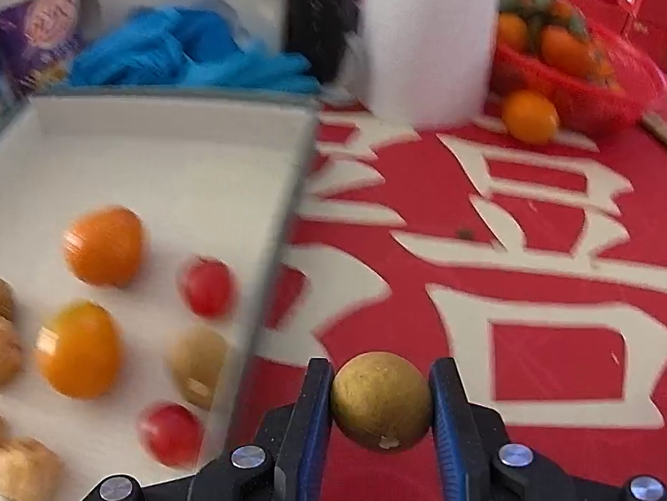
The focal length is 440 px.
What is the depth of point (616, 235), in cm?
23.0
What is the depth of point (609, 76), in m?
0.287
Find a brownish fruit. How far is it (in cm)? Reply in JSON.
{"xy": [381, 401], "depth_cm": 9.9}
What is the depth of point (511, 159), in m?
0.261
